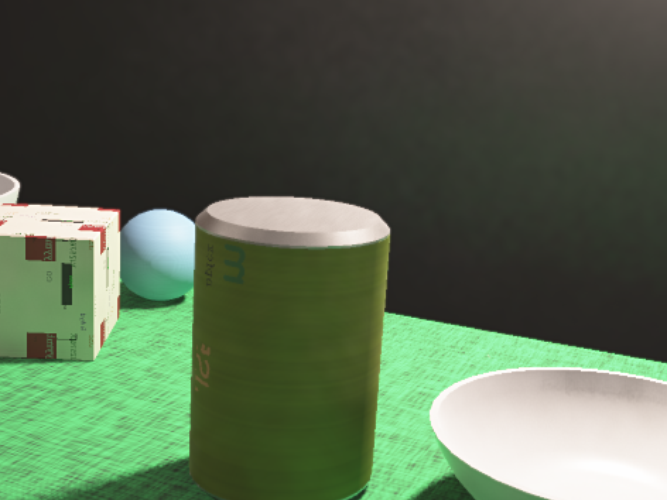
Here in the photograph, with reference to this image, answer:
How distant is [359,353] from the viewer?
1.245 feet

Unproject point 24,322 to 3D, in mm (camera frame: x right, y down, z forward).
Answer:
(-156, 37, 531)

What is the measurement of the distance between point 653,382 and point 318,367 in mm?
163

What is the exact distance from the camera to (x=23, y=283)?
0.53 meters

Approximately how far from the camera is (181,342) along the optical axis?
22.61 inches

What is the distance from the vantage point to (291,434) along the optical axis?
1.228ft

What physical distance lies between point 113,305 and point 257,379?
0.24 meters

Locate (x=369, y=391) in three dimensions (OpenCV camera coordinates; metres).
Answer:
(0.014, 0.055, 0.391)

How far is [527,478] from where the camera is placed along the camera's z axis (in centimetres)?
41.7

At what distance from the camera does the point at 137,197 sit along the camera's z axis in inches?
35.68

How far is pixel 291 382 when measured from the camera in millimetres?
369

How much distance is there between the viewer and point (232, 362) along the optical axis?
373mm

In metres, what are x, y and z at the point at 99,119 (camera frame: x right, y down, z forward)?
(-0.202, -0.113, 0.907)

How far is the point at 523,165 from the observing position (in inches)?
29.94
